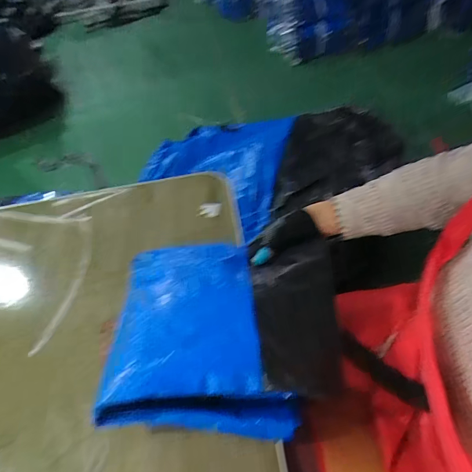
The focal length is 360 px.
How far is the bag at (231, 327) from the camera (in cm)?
45.6
